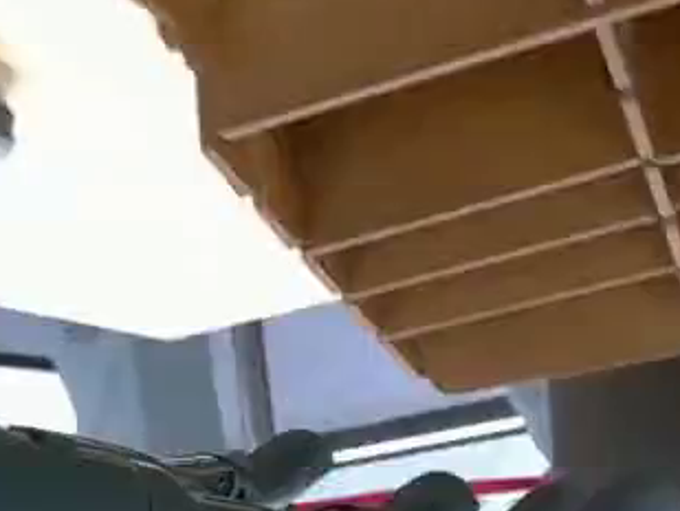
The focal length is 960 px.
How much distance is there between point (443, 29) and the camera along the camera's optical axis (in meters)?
0.216

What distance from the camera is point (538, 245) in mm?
266

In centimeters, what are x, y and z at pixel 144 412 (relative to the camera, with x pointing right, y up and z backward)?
(-30.7, -25.2, -156.3)

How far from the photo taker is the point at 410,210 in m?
0.261

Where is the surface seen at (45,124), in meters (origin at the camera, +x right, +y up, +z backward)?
(-0.116, 0.052, -0.395)

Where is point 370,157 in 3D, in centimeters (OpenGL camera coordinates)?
(0.9, 2.8, -27.1)

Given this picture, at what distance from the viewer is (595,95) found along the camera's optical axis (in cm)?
24.5

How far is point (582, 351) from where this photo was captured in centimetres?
30.3

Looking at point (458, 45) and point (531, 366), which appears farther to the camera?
point (531, 366)

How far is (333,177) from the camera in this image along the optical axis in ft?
0.901

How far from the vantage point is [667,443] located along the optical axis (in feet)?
1.087

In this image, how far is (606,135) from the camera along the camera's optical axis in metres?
0.241

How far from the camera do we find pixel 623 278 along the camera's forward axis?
0.274 meters

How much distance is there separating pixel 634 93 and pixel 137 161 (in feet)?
0.907

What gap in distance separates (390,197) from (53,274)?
0.390m

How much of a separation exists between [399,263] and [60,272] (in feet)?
1.200

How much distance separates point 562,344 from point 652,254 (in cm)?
5.0

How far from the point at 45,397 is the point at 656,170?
3.803 metres

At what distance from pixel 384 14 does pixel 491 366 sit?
0.137 meters
